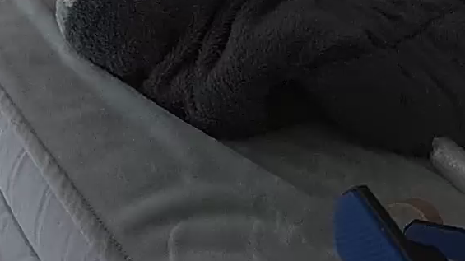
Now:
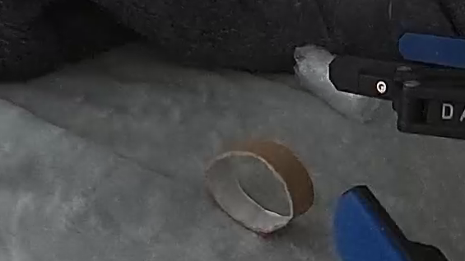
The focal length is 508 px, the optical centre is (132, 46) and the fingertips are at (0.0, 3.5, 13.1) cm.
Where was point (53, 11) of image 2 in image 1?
[274, 91]
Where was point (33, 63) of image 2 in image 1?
[254, 127]
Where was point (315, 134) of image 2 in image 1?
[443, 202]
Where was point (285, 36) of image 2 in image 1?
[428, 129]
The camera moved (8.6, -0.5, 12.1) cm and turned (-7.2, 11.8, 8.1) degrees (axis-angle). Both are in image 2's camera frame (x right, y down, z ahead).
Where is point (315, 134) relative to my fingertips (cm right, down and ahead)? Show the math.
Match in image 1: (443, 202)
Lens distortion: too large to triangulate
Depth ≈ 32.5 cm
Right of the camera ≈ 12.4 cm
Down from the camera ≈ 6.0 cm
Offset = (right, down, depth) - fingertips = (12.4, 6.0, 32.5) - (0.0, 3.5, 13.1) = (12.4, 2.5, 19.4) cm
Would the fingertips close on that exact spot? no
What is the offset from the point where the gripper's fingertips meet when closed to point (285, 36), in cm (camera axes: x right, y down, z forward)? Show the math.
Match in image 1: (428, 129)
Lens distortion: too large to triangulate
Depth ≈ 36.6 cm
Right of the camera ≈ 11.4 cm
Down from the camera ≈ -0.7 cm
Offset = (right, down, depth) - fingertips = (11.4, -0.7, 36.6) - (0.0, 3.5, 13.1) = (11.4, -4.2, 23.5) cm
Would the fingertips close on that exact spot? no
